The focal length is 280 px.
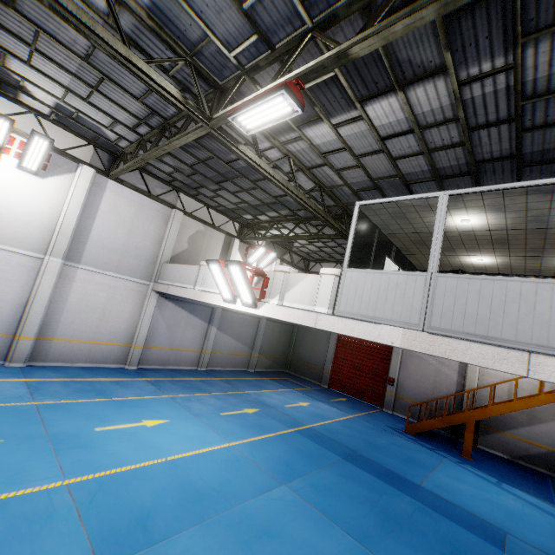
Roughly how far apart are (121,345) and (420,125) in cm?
1408

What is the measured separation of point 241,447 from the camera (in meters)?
7.98

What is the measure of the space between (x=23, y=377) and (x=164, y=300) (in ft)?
19.7

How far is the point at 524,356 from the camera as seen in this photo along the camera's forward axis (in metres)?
4.40

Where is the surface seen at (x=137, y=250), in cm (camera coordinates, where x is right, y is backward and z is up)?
(-658, -1305, 128)

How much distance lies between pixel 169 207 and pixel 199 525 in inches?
502

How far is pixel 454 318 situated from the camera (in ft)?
16.9

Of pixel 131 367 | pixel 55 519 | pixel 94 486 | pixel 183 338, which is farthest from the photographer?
pixel 183 338

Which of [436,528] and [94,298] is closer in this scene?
[436,528]

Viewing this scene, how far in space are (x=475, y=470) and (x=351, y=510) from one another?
7.40 m

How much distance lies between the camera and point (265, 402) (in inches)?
500

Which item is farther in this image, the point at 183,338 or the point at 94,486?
the point at 183,338

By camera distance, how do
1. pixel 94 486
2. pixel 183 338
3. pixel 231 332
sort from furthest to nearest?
pixel 231 332 > pixel 183 338 > pixel 94 486

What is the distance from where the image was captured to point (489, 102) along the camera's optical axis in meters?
5.84

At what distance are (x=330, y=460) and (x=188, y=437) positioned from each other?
4.32m

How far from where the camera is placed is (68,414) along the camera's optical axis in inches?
299

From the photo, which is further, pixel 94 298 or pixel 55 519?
pixel 94 298

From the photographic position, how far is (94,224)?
11695mm

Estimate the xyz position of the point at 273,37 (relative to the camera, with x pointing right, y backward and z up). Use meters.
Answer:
(-0.08, -5.54, 4.79)

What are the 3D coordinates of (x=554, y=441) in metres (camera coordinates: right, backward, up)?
(11.97, -11.99, -7.10)

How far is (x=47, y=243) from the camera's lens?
34.8 feet

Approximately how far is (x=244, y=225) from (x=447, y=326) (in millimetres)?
13997

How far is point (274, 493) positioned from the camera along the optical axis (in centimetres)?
623
